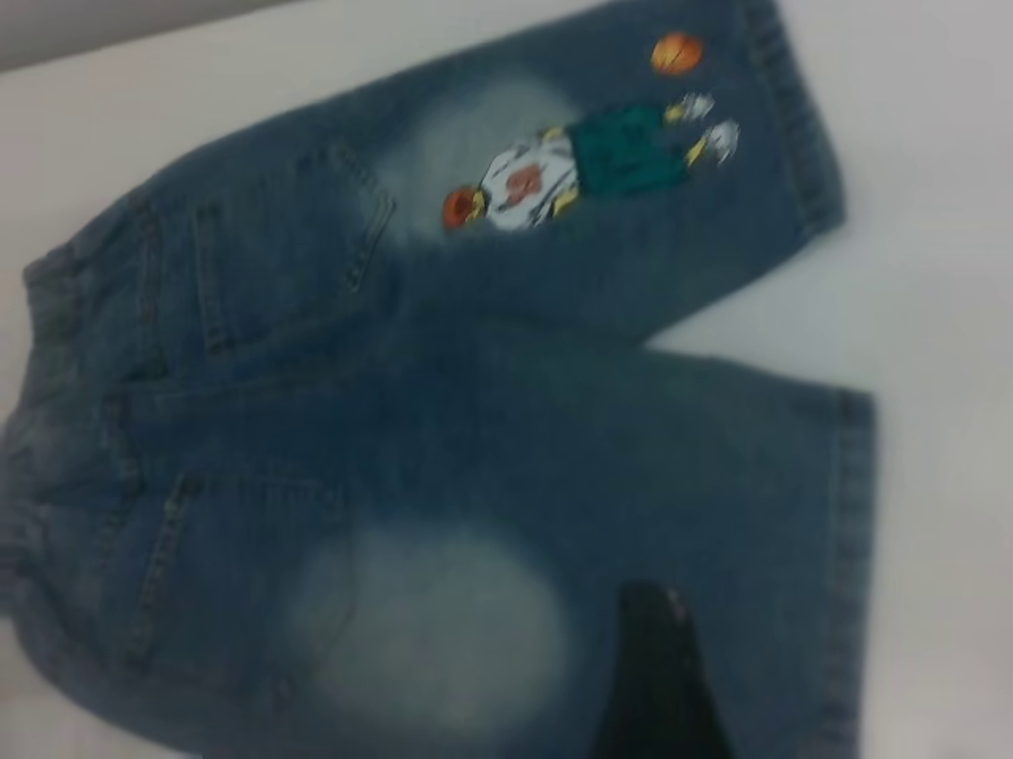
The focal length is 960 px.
Before I do anything, I need to know how wide the back pocket seen at [287, 241] is. Reply in plain English.
Answer:
Width-wise, the back pocket seen at [287, 241] comes in at 13.6 centimeters.
How far away from the viewer does the back pocket seen at [287, 241] sit? Reply in plain English.
Answer:
Seen from the camera, the back pocket seen at [287, 241] lies at a depth of 59.4 centimeters.
